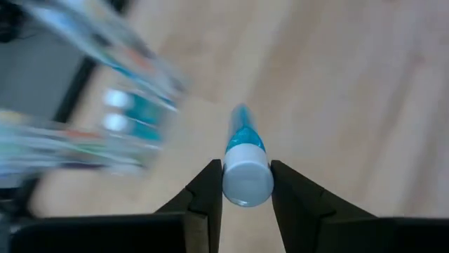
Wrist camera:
**Question:** Set the gripper width for the white cap: how wide is it?
**Answer:** 0.8 inches, roughly.

